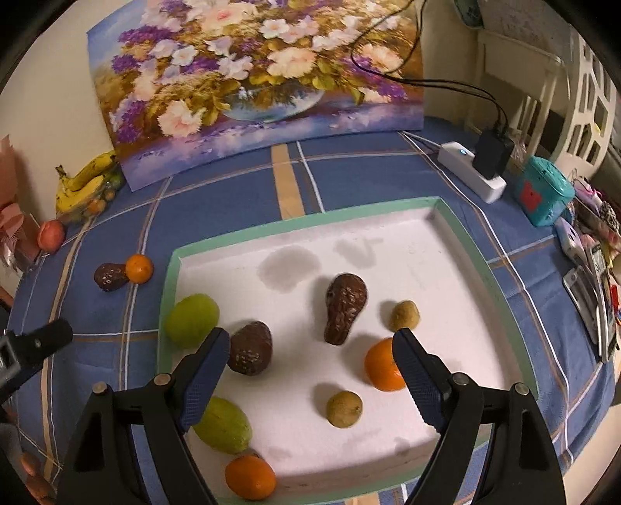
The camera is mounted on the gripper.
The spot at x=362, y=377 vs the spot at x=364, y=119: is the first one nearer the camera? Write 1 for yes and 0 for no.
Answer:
1
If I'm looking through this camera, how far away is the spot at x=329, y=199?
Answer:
~10.4 inches
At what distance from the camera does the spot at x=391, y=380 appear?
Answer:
~5.3 inches
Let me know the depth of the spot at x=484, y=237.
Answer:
~8.7 inches
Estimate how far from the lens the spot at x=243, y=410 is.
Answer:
~6.0 inches
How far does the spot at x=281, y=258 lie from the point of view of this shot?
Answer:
~8.9 inches
